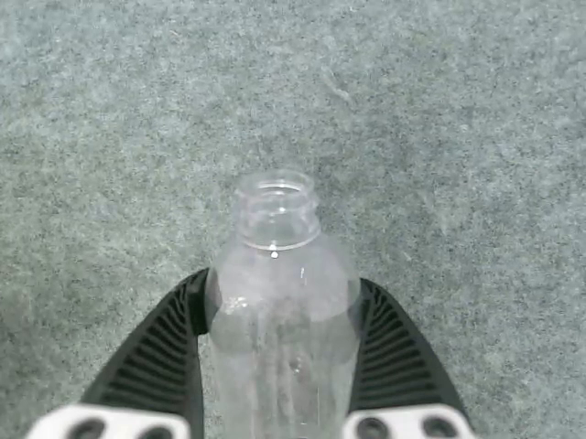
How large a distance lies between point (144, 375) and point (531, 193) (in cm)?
25.1

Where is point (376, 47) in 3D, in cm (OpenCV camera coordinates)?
(5.1, -11.7, 28.0)

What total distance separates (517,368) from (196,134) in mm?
236

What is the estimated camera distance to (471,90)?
0.899 ft

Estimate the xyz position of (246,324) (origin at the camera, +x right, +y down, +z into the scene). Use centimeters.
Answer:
(-1.7, 3.3, 13.1)

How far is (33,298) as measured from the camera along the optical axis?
23.8 centimetres

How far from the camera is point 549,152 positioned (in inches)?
10.48

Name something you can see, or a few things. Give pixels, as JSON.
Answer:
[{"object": "uncapped clear bottle", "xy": [279, 319]}]

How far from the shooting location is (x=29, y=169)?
0.257 metres

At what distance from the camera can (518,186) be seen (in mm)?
260

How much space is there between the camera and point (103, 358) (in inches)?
9.08

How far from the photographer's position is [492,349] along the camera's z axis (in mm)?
237

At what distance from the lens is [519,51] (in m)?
0.281

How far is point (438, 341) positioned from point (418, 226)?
68 millimetres

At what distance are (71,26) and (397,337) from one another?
0.990 feet

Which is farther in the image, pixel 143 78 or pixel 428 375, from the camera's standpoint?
pixel 143 78

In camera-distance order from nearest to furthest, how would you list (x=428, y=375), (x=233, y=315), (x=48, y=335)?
(x=428, y=375) → (x=233, y=315) → (x=48, y=335)

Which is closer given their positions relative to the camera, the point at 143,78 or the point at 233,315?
the point at 233,315
